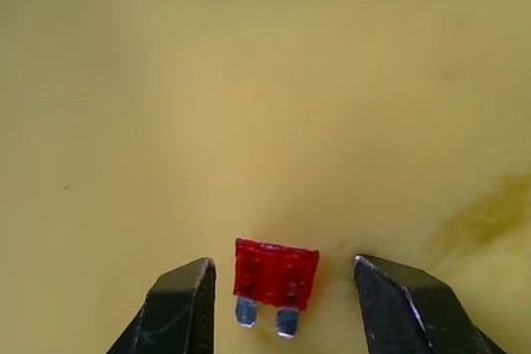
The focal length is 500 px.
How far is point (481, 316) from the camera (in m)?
0.085
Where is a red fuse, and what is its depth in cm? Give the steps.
Location: (275, 275)
Edge pixels: (234, 283), (310, 295)
Size in the image = √((310 - 234)² + (295 - 283)²) = 77 px
Real size ≈ 1.5 cm
Depth = focal length · real size / size in the image = 500 · 1.5 / 77 = 9.7 cm
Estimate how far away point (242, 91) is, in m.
0.113
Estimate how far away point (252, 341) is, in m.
0.102
